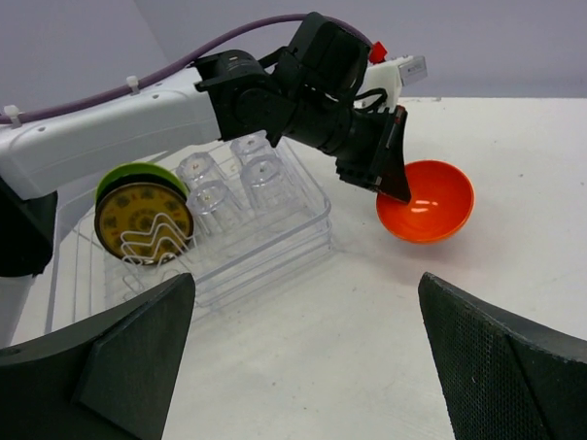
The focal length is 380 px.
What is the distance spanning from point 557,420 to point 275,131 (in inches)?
13.27

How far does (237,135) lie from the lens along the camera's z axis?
14.40 inches

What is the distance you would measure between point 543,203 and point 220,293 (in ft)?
1.575

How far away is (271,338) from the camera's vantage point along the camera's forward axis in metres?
0.511

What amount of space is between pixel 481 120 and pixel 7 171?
25.82 inches

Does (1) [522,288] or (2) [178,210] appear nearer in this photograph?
(1) [522,288]

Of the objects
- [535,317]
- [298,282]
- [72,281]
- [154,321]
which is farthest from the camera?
[72,281]

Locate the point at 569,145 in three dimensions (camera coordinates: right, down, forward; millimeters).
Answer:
(412, -112, 552)

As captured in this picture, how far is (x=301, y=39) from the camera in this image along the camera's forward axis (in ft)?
1.173

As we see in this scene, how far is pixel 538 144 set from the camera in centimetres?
57.1

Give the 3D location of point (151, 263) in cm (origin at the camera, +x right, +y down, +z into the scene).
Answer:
(-24.5, 7.6, 66.5)

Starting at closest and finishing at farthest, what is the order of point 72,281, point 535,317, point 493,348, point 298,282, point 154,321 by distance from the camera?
point 493,348 < point 154,321 < point 535,317 < point 298,282 < point 72,281

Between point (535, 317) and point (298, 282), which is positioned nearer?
point (535, 317)

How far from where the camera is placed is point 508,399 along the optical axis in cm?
8.4

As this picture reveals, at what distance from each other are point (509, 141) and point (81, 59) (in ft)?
2.818

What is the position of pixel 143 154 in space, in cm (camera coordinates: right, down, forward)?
(-13.5, -5.9, 34.9)

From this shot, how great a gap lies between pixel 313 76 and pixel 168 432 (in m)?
0.451

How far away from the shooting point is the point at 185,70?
0.345m

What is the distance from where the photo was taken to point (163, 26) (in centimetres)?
93.1

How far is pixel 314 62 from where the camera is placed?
13.92 inches

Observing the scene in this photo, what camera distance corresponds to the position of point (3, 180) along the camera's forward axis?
31.1 centimetres

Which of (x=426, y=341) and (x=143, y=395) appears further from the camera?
(x=426, y=341)

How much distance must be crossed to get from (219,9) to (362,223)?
1.885ft
